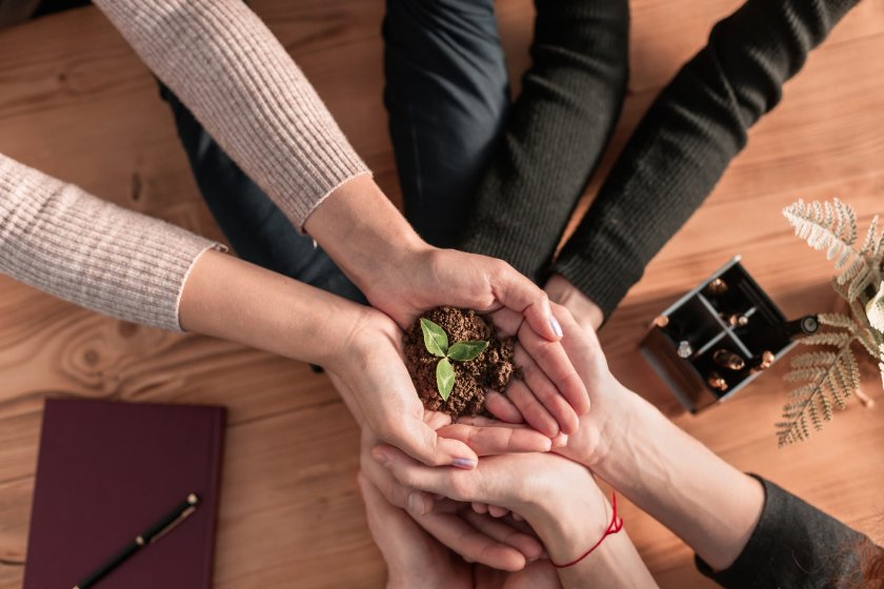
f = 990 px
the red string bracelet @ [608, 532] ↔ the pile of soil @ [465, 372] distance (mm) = 141
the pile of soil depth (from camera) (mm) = 644
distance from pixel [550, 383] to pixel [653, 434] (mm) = 82
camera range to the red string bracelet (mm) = 650
